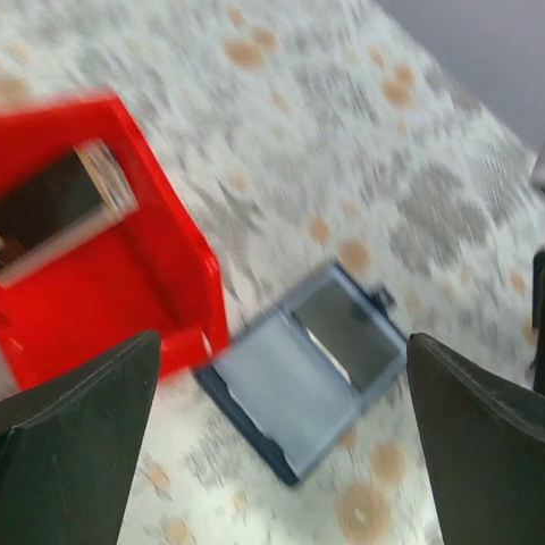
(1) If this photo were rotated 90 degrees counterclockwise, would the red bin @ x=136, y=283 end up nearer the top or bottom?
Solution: Bottom
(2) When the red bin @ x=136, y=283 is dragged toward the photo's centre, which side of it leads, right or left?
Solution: Right
